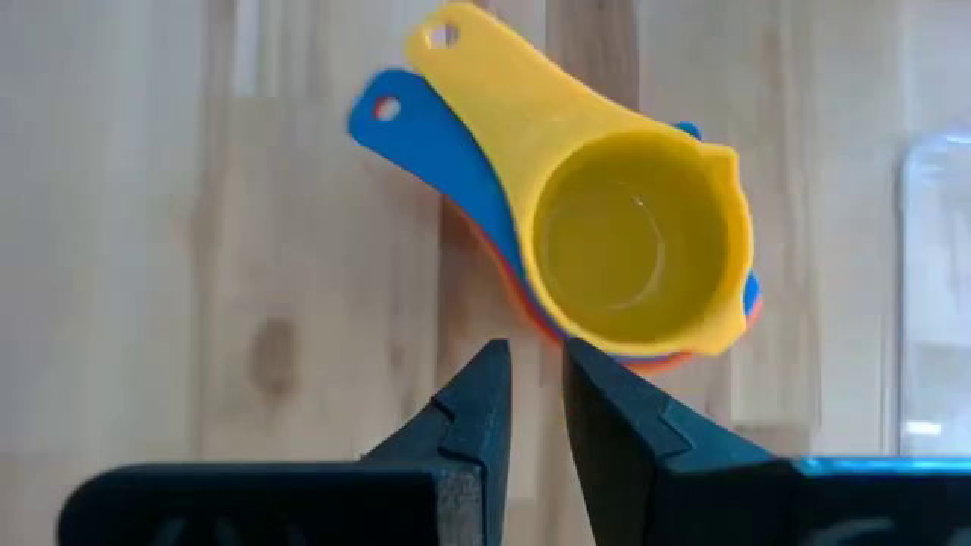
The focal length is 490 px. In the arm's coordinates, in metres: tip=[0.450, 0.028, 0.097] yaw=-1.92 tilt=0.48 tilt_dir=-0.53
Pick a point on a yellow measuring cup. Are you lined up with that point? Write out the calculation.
Yellow measuring cup: pixel (628, 205)
Where the gripper would land: (498, 343)
Error right in the image ≈ 0.043 m
Error up in the image ≈ 0.051 m
Image right, in the arm's axes = (cos(yaw), sin(yaw)) = (cos(-1.92), sin(-1.92)) = (-0.342, -0.940)
Image up, in the arm's axes = (-sin(yaw), cos(yaw)) = (0.940, -0.342)
Move = error right * image right + error up * image up = 0.043 * (-0.342, -0.940) + 0.051 * (0.940, -0.342) = (0.033, -0.058) m
Goal = tip + move = (0.450, 0.028) + (0.033, -0.058) = (0.483, -0.030) m
Length of the move = sqrt(0.033^2 + (-0.058)^2) = 0.067 m
Lined up (within 0.02 m)? 0.067 >= 0.02, so no
